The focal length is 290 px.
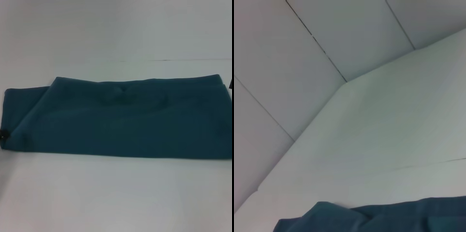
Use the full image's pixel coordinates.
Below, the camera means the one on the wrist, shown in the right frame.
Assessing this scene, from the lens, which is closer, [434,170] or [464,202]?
[464,202]

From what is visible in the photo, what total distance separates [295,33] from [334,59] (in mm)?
180

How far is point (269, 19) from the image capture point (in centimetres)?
108.2

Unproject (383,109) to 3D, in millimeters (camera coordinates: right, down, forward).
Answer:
(89, -16, 774)

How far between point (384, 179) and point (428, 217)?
14.4 centimetres

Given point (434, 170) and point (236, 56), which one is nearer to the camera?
point (434, 170)

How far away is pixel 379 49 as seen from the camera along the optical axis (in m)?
1.069

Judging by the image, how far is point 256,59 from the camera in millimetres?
1035

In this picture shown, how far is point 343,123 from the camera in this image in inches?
34.99

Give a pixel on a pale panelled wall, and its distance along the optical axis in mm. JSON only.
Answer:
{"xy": [283, 58], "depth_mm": 1103}

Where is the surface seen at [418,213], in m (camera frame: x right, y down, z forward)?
(0.096, 0.135, 0.404)

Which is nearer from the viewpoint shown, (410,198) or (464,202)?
(464,202)

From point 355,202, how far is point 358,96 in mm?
537

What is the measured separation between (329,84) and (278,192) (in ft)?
1.837

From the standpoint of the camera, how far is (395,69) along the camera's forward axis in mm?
981

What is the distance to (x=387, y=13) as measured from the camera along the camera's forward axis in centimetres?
96.0

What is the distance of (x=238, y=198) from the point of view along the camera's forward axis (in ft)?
3.022

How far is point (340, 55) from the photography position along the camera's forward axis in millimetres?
1181
